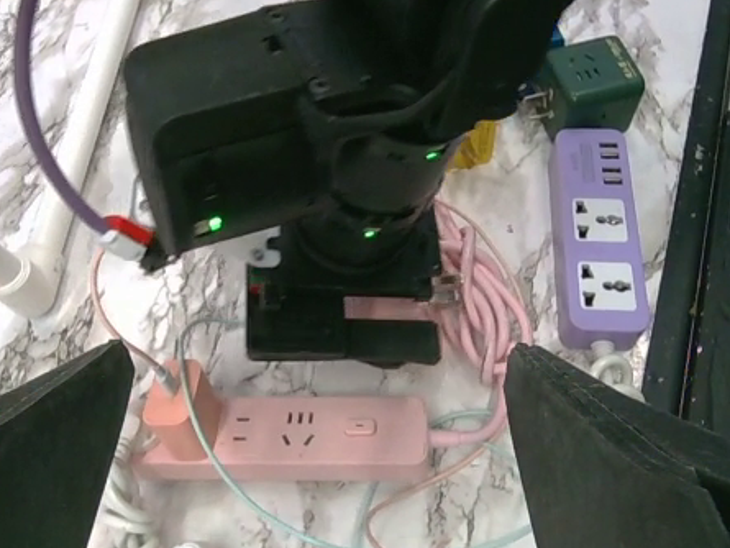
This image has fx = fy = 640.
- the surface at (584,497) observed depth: 10.2 cm
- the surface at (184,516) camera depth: 39.1 cm
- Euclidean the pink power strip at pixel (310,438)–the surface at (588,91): 30.2 cm
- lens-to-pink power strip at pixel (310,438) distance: 36.8 cm
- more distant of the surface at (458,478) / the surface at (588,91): The surface at (588,91)
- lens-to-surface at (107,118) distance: 54.7 cm
